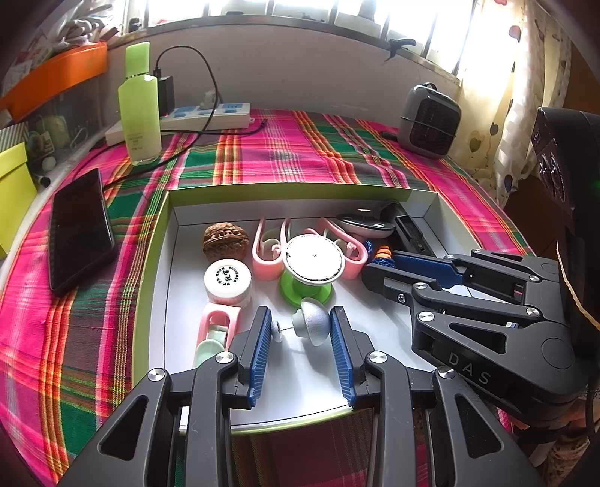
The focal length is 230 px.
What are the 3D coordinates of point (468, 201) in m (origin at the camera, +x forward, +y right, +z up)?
(0.288, 0.267, 0.084)

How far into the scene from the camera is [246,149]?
0.251 m

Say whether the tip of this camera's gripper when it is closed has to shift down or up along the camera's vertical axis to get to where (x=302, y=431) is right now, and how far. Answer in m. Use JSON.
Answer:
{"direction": "down", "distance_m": 0.056}

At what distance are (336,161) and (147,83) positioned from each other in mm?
245

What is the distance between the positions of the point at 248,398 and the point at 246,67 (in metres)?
0.554

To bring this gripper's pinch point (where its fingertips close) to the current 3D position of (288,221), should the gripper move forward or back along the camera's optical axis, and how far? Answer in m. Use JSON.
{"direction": "forward", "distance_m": 0.034}

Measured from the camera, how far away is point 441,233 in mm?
198

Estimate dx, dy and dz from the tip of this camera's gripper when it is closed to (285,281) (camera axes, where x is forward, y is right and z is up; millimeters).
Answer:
(10, -8, 18)

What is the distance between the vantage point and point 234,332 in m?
0.102

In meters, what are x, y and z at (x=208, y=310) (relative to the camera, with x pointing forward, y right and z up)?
(0.107, -0.046, -0.028)

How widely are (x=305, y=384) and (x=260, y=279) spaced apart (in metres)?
0.070

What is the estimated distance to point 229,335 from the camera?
0.101m

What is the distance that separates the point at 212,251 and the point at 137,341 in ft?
0.231

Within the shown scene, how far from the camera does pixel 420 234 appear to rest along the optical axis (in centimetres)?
17.0

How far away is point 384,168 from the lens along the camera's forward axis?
11.01 inches

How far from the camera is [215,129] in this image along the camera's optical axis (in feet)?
0.968

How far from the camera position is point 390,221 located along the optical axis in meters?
0.180

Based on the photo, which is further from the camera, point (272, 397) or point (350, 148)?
point (350, 148)

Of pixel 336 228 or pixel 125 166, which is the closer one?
pixel 336 228

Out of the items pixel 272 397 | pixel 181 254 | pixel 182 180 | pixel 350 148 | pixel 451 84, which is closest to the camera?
pixel 272 397

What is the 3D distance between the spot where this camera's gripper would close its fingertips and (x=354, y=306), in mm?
38

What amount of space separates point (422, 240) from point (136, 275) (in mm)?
218

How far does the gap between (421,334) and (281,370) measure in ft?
0.242

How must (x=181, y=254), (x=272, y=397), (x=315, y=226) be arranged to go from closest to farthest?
1. (x=272, y=397)
2. (x=181, y=254)
3. (x=315, y=226)

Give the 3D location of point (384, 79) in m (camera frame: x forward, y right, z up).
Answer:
(0.430, 0.213, 0.443)

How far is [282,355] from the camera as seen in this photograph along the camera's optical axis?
11.8 centimetres

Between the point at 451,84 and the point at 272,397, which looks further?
the point at 451,84
